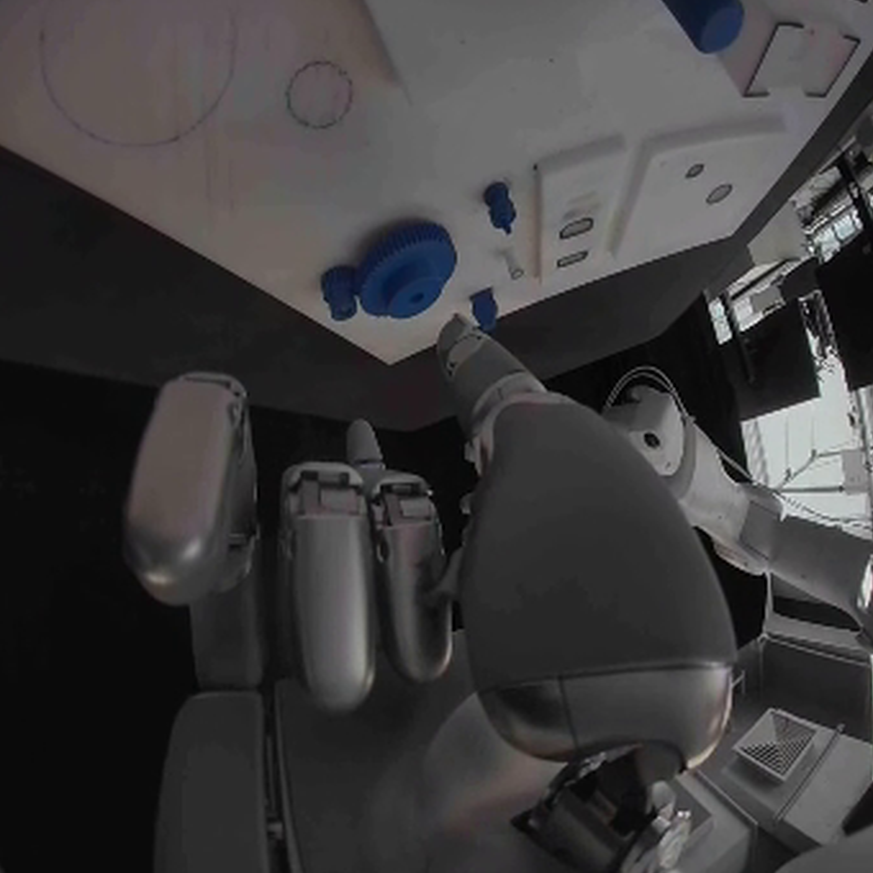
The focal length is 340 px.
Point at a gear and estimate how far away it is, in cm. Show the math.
Position in the image: (406, 265)
Opposite edges: (367, 310), (445, 232)
Apparent size = √((445 − 367)² + (310 − 232)²) = 110 px
True size ≈ 6.0 cm
Distance from the camera = focal length × true size / apparent size = 340 × 6.0 / 110 = 18.5 cm
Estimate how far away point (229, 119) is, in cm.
8.4
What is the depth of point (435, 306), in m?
0.268
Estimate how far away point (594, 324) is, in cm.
44.8
